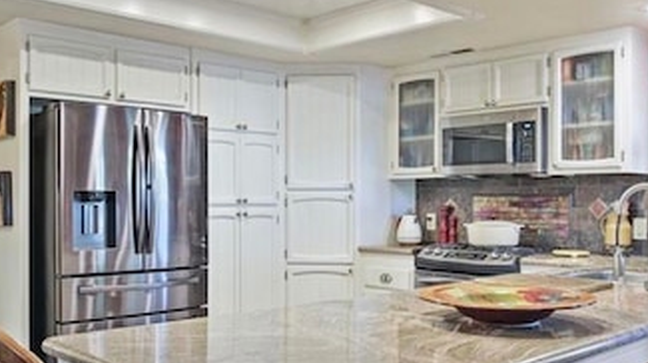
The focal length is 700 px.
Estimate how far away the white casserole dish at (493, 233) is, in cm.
476.6
